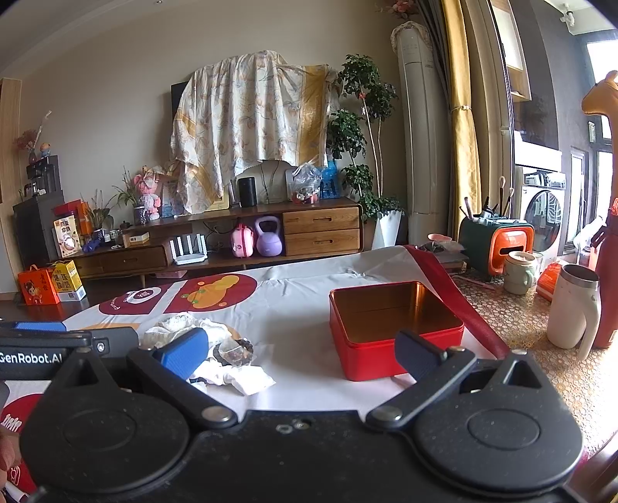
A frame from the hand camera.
Guess how far the spot at pixel x=293, y=368 is from the lens. (Unit: m)
roughly 0.41 m
How far does the spot at pixel x=214, y=229 sit from the spot at pixel x=293, y=368? (Unit: m)
roughly 1.89 m
Determine whether the spot at pixel x=369, y=114 or the spot at pixel x=202, y=271 is closer to the camera.
the spot at pixel x=369, y=114
What's the spatial distance between the spot at pixel x=369, y=114 and the spot at pixel x=288, y=55? (Unit: m)
roughly 0.75 m
I need the actual distance from the spot at pixel x=370, y=202 to the spot at pixel x=202, y=271, not the on-screen one. (Unit: m)
roughly 1.31 m
From where this photo was taken, how far away is the spot at pixel x=370, y=202? (Unit: m)
roughly 1.84 m
